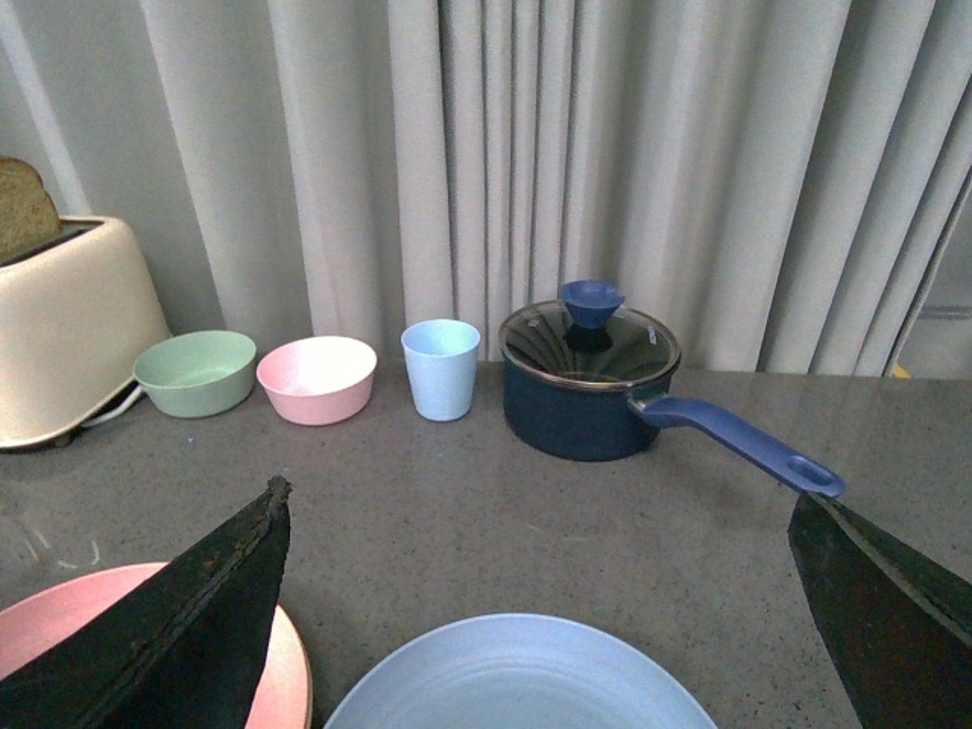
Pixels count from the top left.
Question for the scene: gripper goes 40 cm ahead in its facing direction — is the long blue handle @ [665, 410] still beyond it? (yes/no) no
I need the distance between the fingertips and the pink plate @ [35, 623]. The pink plate @ [35, 623] is 41.5 cm away.
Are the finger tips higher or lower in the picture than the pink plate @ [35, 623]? The finger tips are higher in the picture.
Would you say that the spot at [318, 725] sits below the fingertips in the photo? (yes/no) Yes.
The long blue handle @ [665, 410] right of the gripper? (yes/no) yes
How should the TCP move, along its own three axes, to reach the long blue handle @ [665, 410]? Go 13.6 cm to the right, 20.3 cm down and 33.4 cm forward.
